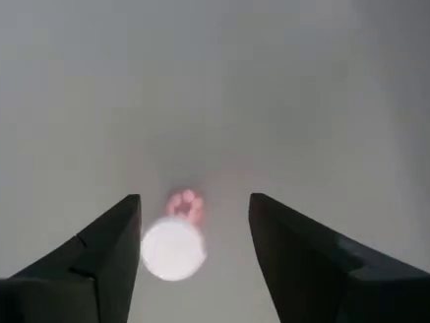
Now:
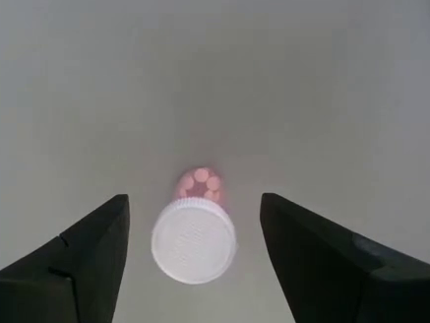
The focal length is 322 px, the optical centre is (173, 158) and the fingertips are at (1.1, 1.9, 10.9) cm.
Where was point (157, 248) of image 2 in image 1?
[147, 252]
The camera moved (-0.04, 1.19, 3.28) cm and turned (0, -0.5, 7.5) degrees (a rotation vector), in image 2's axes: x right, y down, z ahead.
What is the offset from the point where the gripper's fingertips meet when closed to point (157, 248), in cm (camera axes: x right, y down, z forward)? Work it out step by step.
In image 1: (147, 252)
Lens distortion: small
Without the rotation = (147, 252) rotated by (0, 0.5, -7.5) degrees = (162, 254)
Parallax in y = 254 − 248 = 6 px, too small to triangulate
Estimated depth ≈ 9.6 cm
Right of the camera = (x − centre x) × depth ÷ focal length = (157 − 173) × 9.6 ÷ 322 = -0.5 cm
Down from the camera = (y − centre y) × depth ÷ focal length = (248 − 158) × 9.6 ÷ 322 = 2.7 cm
Offset = (right, down, depth) − fingertips = (-0.5, 2.7, 9.6) − (1.1, 1.9, 10.9) = (-1.6, 0.8, -1.3) cm
Would closing now pinch that exact spot? yes
